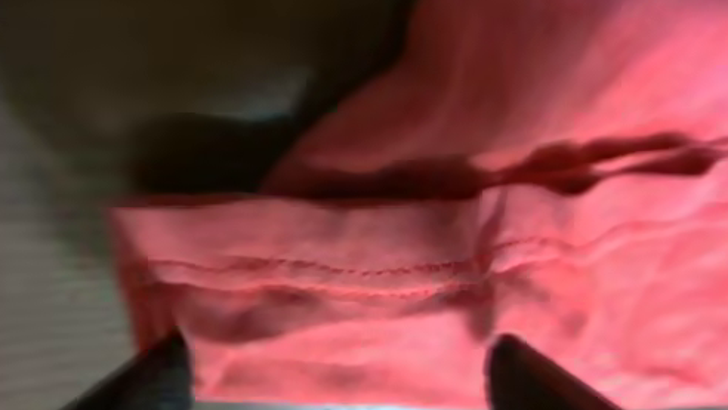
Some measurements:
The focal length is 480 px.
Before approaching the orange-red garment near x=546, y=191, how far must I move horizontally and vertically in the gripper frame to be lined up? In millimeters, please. 42 mm to the right, 30 mm up
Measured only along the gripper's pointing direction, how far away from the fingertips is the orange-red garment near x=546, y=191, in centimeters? 1.5 cm
